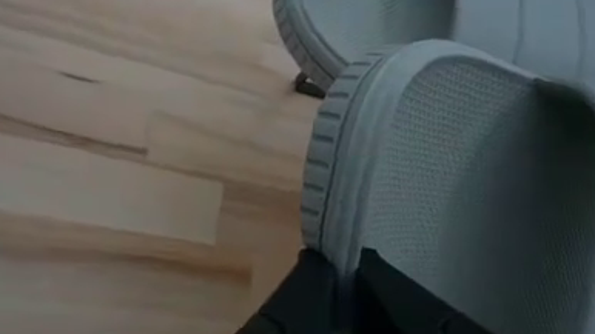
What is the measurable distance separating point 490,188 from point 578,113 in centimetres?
3.3

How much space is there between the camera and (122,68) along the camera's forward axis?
0.330 m

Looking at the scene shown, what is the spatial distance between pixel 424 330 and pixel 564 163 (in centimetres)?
9.1

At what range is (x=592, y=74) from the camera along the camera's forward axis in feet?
0.601

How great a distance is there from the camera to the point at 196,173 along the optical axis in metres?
0.328

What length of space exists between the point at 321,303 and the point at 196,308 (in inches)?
9.43

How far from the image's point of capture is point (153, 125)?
0.326m

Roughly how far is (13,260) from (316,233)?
0.753ft

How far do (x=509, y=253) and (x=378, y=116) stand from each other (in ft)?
0.190

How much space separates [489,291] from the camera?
0.131 metres

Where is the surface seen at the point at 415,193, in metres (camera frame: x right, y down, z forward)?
(0.028, 0.006, 0.118)

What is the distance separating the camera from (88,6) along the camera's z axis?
0.335 m

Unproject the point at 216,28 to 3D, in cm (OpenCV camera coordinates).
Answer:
(-6.0, -10.2, 37.3)

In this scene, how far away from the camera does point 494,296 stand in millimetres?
132

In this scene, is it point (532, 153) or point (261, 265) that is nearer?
point (532, 153)

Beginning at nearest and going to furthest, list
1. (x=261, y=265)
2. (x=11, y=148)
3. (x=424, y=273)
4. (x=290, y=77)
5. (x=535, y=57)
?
(x=424, y=273) < (x=535, y=57) < (x=11, y=148) < (x=261, y=265) < (x=290, y=77)

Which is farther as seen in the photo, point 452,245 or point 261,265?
point 261,265

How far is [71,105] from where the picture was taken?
1.010ft

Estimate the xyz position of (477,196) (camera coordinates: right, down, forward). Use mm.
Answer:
(47, 8, 130)

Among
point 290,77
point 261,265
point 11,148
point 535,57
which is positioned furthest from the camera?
point 290,77

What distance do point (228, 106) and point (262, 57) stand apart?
2.10 inches

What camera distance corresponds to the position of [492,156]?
0.132 metres

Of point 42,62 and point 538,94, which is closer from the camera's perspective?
point 538,94
